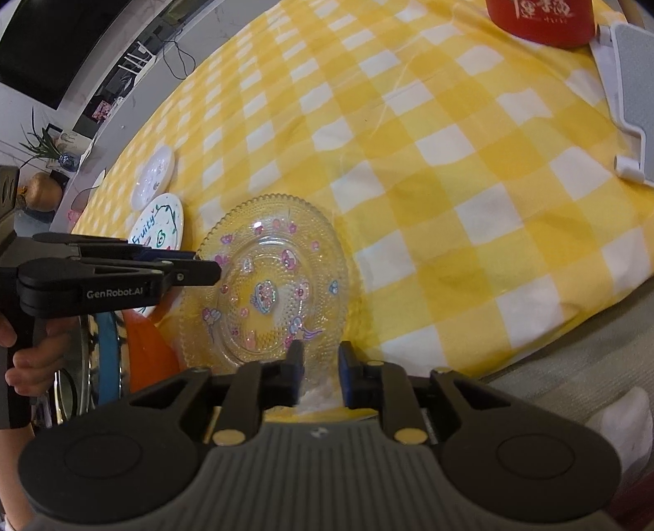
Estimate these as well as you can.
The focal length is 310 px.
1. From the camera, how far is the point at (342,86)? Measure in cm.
24.0 cm
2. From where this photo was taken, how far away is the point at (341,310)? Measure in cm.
17.7 cm
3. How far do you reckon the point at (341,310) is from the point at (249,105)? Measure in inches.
10.2 in
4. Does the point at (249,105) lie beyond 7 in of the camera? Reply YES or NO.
YES
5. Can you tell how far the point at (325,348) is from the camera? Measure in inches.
6.7 in
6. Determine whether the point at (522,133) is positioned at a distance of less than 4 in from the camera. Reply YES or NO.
NO
